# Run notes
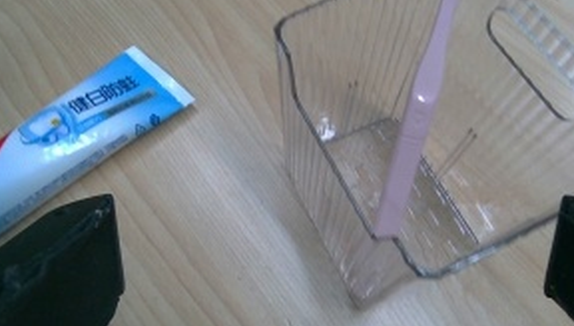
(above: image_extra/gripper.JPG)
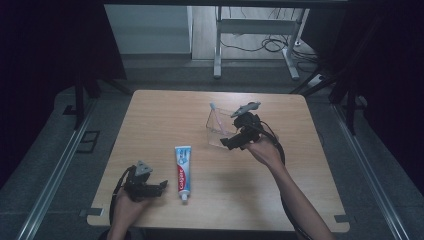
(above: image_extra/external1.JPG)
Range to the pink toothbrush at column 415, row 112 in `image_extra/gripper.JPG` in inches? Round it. Depth: 7 inches.
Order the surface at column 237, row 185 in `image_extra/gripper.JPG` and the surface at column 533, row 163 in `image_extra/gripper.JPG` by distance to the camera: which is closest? Going with the surface at column 533, row 163 in `image_extra/gripper.JPG`.
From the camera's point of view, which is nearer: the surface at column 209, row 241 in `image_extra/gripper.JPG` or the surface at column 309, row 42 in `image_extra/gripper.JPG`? Pretty sure it's the surface at column 309, row 42 in `image_extra/gripper.JPG`.
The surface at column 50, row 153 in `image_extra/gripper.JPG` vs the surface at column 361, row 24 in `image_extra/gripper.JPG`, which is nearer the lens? I'd say the surface at column 361, row 24 in `image_extra/gripper.JPG`.
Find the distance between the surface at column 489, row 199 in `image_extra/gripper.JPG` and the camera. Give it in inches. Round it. 9 inches.
